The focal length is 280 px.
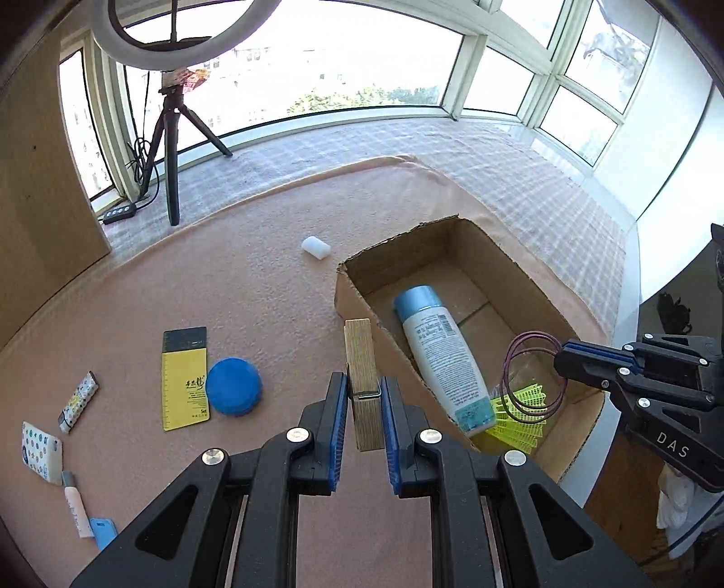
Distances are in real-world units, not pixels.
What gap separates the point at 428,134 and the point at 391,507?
71.9 cm

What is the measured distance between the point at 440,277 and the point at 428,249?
35 mm

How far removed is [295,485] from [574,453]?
23.0 centimetres

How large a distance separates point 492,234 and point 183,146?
555mm

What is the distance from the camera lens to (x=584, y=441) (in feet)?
0.54

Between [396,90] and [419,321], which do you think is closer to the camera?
[419,321]

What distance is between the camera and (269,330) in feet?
0.81

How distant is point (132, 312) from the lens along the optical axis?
227 mm

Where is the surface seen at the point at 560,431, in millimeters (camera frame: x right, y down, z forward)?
(202, 125, 214)

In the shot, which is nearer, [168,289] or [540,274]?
[168,289]

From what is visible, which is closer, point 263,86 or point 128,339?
point 128,339

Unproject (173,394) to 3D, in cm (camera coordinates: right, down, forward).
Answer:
(-16.9, 7.5, 19.8)

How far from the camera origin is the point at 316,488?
0.212 feet

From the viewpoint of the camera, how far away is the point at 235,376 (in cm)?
20.8

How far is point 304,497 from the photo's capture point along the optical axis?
17.8 centimetres

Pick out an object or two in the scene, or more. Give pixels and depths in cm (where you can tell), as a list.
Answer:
- patterned lighter [78, 403]
- light blue cap [418, 302]: 24.4 cm
- small white cylinder [316, 248]: 29.7 cm
- yellow-green shuttlecock [521, 416]: 18.7 cm
- round blue lid [233, 387]: 20.3 cm
- wooden clothespin [362, 385]: 11.6 cm

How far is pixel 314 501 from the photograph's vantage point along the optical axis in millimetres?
178

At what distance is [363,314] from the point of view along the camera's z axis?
0.702ft
